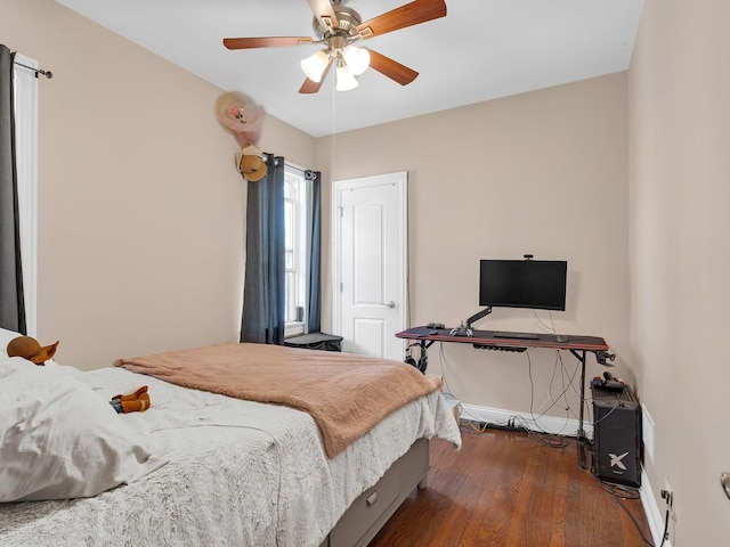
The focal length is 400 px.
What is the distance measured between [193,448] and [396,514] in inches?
56.5

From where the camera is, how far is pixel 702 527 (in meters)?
1.29

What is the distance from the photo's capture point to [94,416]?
3.08ft

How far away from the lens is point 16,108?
212 centimetres

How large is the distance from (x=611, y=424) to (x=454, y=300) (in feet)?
5.11

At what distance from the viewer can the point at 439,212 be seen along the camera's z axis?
12.3 ft

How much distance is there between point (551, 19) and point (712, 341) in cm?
215

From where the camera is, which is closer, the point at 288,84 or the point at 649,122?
the point at 649,122

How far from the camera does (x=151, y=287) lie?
2.76 metres

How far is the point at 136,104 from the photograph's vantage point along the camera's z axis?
269 cm

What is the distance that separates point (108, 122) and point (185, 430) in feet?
7.14

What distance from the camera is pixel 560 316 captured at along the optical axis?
3.24 meters

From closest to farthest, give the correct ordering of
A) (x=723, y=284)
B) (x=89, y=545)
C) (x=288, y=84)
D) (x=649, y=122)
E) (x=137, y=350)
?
(x=89, y=545)
(x=723, y=284)
(x=649, y=122)
(x=137, y=350)
(x=288, y=84)

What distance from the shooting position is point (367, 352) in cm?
413

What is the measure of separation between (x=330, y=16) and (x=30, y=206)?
186cm

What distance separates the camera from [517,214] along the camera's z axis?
342 cm

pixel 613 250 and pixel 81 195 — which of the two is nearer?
pixel 81 195

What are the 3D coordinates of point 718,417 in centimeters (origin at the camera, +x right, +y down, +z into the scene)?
(101, 41, 116)

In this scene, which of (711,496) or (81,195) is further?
(81,195)

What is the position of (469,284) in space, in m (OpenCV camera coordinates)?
(0.93, 0.10, 3.59)

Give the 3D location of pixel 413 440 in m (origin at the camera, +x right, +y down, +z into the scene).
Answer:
(0.24, 0.84, 2.04)

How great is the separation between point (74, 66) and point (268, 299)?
2067 millimetres

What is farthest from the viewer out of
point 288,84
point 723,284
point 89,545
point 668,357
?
point 288,84
